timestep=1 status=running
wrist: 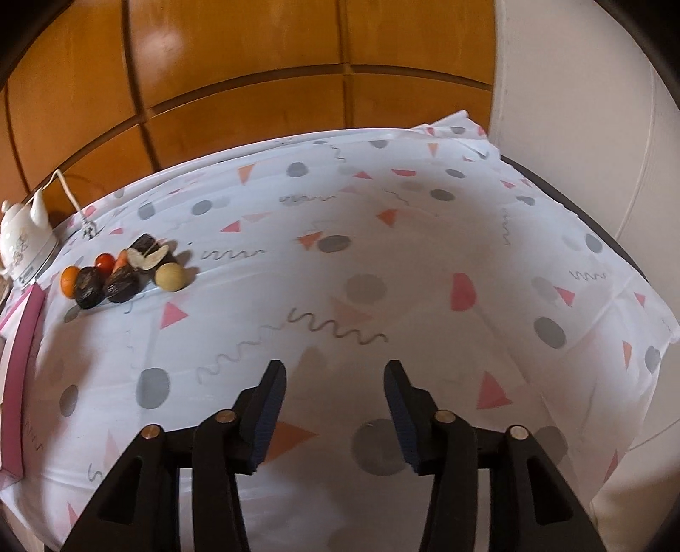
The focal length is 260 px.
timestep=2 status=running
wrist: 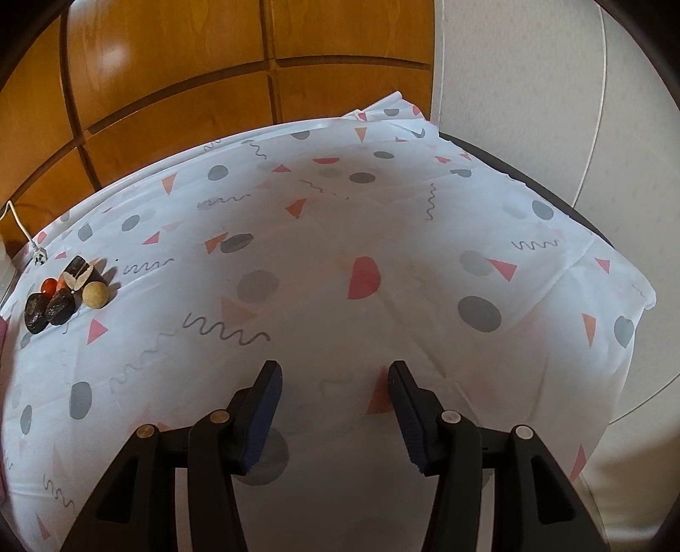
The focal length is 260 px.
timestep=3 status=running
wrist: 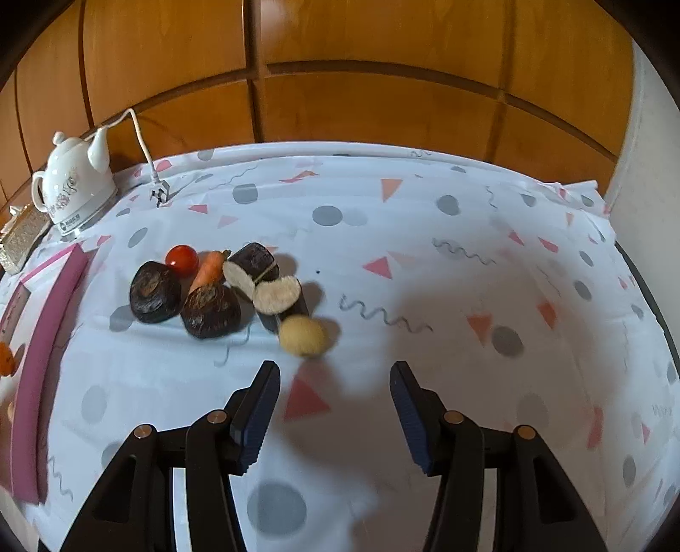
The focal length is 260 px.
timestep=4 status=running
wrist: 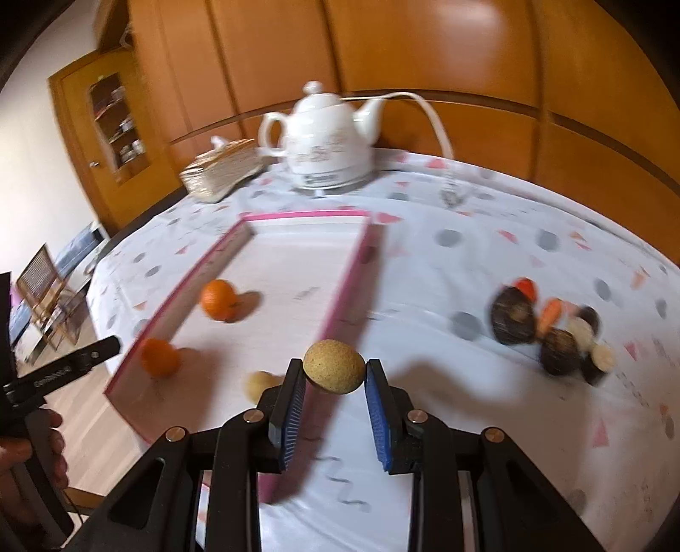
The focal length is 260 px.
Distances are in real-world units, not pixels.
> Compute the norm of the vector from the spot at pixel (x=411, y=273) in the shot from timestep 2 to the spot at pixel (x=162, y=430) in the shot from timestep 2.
~18.3 centimeters.
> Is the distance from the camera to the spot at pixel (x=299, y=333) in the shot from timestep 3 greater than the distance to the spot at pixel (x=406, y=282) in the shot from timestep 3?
No.
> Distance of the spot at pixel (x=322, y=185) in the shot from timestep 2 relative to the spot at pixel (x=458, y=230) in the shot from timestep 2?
~15.3 centimeters.
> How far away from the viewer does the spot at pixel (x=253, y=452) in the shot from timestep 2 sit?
~6.6 centimeters.
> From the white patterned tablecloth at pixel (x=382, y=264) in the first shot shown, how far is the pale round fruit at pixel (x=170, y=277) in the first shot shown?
~17.6 centimeters.
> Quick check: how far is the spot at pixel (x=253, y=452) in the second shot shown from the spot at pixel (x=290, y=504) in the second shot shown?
~4.4 centimeters.
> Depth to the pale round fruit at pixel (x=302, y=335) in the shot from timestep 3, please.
~14.5 centimeters.
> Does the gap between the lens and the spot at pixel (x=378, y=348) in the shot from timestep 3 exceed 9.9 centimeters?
Yes.
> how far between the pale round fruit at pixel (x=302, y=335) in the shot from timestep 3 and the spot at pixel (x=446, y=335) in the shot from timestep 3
~9.7 centimeters.
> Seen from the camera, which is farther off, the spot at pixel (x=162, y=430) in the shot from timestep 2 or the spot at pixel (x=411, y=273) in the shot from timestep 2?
The spot at pixel (x=411, y=273) in the shot from timestep 2.
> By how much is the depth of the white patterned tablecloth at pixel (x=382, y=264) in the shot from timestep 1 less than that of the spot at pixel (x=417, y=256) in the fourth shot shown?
5.8 centimeters.
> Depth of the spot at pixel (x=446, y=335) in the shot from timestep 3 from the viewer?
~16.8 centimeters.
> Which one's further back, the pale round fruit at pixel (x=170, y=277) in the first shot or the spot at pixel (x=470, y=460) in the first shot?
The pale round fruit at pixel (x=170, y=277) in the first shot.
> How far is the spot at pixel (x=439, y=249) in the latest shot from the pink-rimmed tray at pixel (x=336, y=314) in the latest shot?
~14.5 centimeters.
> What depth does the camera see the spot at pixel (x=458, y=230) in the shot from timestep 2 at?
~20.8 centimeters.
